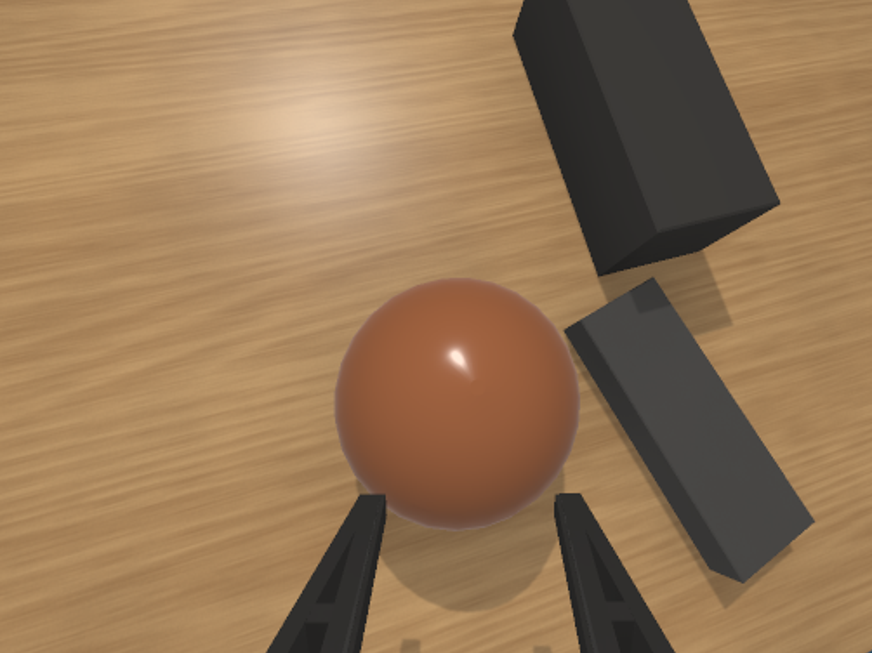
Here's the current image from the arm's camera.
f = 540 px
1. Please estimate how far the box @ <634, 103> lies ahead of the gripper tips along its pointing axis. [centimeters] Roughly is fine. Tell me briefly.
9 centimeters ahead.
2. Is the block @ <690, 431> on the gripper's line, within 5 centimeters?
No
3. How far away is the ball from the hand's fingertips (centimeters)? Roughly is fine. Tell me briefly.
Looks like 2 centimeters.
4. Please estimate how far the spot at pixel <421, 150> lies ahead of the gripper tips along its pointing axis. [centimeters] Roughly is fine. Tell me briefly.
13 centimeters forward.
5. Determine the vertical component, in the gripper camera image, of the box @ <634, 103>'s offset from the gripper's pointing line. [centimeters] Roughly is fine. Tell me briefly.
7 centimeters up relative to the gripper axis.
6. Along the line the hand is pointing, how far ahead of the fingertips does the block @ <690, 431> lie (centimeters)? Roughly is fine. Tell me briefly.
Close to 6 centimeters.
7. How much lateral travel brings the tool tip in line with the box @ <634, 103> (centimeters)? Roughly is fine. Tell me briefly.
5 centimeters to the right.
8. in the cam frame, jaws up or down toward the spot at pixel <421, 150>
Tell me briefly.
Nudge it up.
